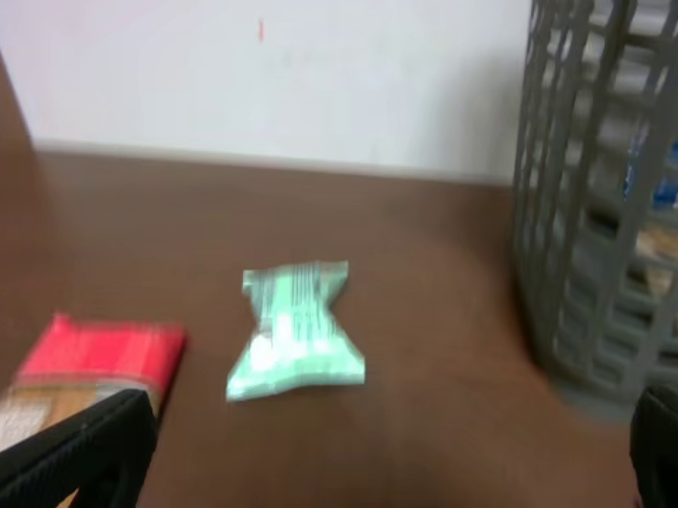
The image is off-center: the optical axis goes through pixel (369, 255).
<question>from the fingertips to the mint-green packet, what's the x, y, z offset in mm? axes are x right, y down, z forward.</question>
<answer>(-44, 30, 203)</answer>
